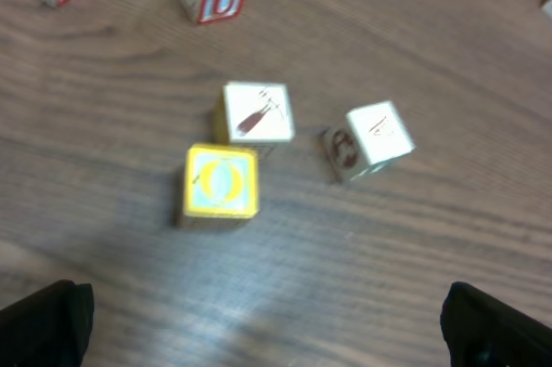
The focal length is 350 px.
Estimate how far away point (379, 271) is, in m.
0.189
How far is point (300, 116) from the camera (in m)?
0.209
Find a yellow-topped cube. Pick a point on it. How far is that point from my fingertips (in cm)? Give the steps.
Where the fingertips would meet: pixel (251, 303), depth: about 9.5 cm
Yellow-topped cube: pixel (221, 171), depth: about 14.9 cm
Ahead = object depth - fingertip depth = 14.9 - 9.5 = 5.4 cm
Right of the fingertips: about -1.3 cm
Down from the fingertips: about -3.7 cm
Total distance = sqrt(ahead^2 + right^2 + down^2) = sqrt(5.4^2 + (-1.3)^2 + (-3.7)^2) = 6.7 cm
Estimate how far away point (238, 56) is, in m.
0.211
